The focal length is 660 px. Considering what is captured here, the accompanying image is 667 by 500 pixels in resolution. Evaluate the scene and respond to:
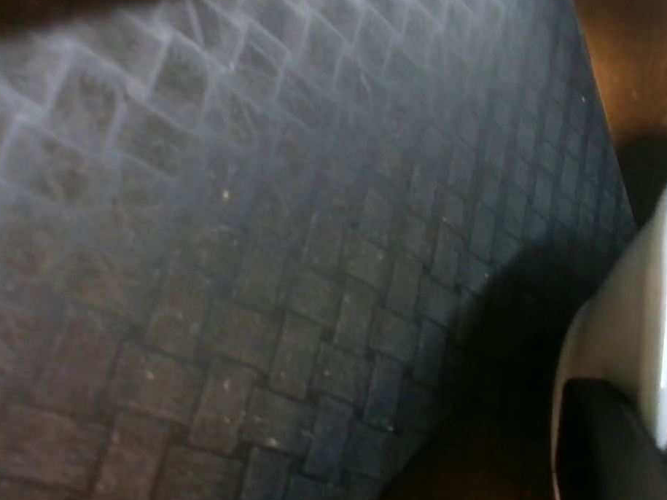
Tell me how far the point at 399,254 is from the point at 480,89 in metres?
0.047

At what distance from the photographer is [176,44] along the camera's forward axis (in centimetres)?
9.7

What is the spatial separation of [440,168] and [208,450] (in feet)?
0.237

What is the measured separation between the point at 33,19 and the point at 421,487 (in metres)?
0.096

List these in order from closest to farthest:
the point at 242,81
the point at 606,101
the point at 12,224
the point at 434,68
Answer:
the point at 12,224
the point at 242,81
the point at 434,68
the point at 606,101

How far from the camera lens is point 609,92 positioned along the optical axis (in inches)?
6.82

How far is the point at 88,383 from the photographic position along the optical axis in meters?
0.084

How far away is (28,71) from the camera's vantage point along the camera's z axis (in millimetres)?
83

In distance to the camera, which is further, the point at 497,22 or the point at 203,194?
the point at 497,22

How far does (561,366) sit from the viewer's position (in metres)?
0.148

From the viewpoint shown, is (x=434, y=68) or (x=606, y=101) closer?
(x=434, y=68)

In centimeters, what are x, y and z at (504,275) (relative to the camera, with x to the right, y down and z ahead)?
(3.9, 0.6, 14.6)

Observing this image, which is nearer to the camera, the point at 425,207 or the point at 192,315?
the point at 192,315

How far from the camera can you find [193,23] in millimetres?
99

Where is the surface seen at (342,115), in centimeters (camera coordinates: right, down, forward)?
(0.2, -2.4, 11.7)

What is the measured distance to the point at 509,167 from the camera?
0.496 ft

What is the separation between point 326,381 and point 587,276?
0.307 feet

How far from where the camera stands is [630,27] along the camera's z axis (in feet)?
0.531

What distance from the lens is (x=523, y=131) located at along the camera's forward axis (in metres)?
0.156

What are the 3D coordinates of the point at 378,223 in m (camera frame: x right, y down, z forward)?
(0.008, -0.005, 0.121)

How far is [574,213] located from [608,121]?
3.0 cm

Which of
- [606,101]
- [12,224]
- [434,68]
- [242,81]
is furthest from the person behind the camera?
[606,101]

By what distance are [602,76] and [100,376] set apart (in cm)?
14.7
